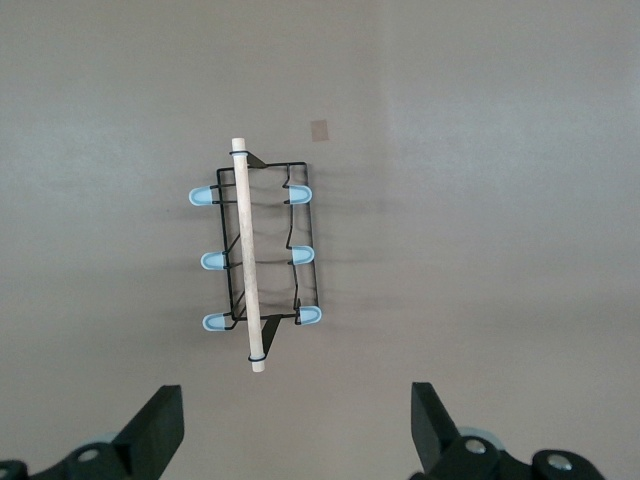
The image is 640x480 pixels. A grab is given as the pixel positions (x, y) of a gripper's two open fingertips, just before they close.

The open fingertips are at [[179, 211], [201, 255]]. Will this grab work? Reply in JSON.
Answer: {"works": false, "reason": "misses"}

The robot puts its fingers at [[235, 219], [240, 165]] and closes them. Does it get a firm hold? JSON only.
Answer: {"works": false, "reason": "misses"}

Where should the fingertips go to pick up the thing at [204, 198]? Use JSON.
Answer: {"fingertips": [[210, 177], [211, 212]]}

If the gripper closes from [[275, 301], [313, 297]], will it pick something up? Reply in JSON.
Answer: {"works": false, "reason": "misses"}

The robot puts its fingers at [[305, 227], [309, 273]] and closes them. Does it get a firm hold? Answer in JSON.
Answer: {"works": true}

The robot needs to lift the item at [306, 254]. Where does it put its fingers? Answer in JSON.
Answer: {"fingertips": [[299, 234], [304, 267]]}

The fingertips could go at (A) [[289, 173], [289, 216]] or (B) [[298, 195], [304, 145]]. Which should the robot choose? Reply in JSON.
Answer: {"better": "A", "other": "finger_hits_object"}

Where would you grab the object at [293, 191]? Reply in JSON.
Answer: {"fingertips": [[297, 212], [299, 177]]}

